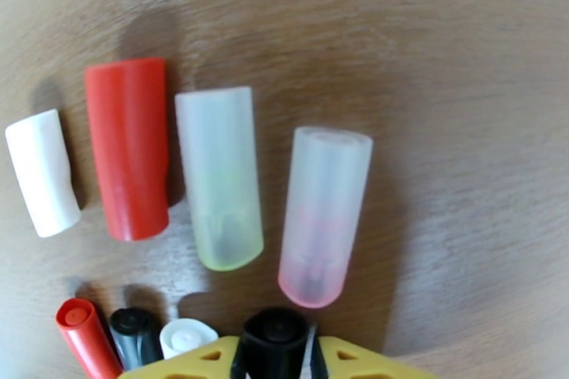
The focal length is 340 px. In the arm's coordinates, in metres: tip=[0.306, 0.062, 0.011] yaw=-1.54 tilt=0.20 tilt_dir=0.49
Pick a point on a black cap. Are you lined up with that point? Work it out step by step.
Black cap: pixel (273, 342)
Where the gripper would land: (295, 342)
Offset right in the picture ≈ -0.005 m
Offset up in the picture ≈ 0.009 m
Picture right, in the arm's axes = (cos(yaw), sin(yaw)) = (cos(-1.54), sin(-1.54)) = (0.031, -1.000)
Picture up, in the arm's axes = (-sin(yaw), cos(yaw)) = (1.000, 0.031)
Move = offset right * picture right + offset up * picture up = -0.005 * (0.031, -1.000) + 0.009 * (1.000, 0.031) = (0.009, 0.005) m
New position = tip + move = (0.306, 0.062) + (0.009, 0.005) = (0.315, 0.067) m
Distance to move = sqrt(0.009^2 + 0.005^2) = 0.010 m
Lined up (within 0.02 m)? 0.010 < 0.02, so yes
